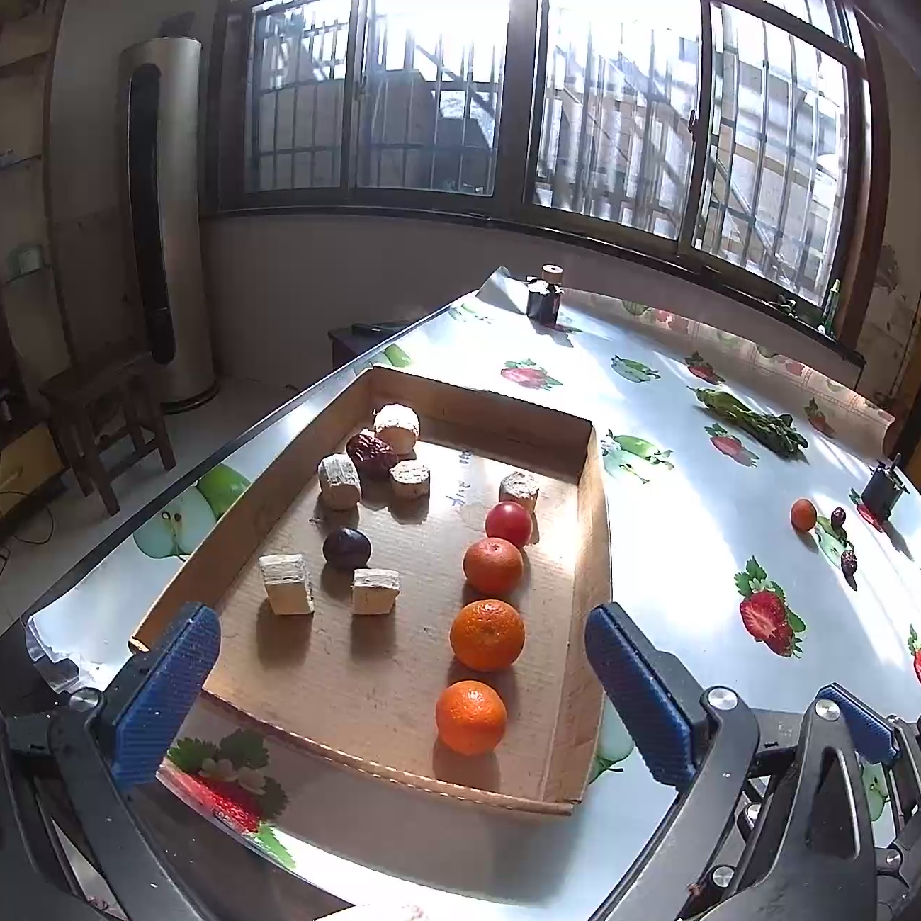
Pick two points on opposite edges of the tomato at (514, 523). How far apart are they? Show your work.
Real span ≈ 2.9 cm
Edge pixels: (488, 514), (532, 530)
Apparent span = √((532 − 488)² + (530 − 514)²) = 47 px
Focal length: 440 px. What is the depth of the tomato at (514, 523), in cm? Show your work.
Distance = focal length × real span / apparent span = 440 × 2.9 / 47 = 27.1 cm
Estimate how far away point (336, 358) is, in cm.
135.5
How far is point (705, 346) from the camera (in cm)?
60.6
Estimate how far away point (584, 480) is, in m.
0.32
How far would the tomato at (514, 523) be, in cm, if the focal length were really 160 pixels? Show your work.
Distance = focal length × real span / apparent span = 160 × 2.9 / 47 = 9.9 cm
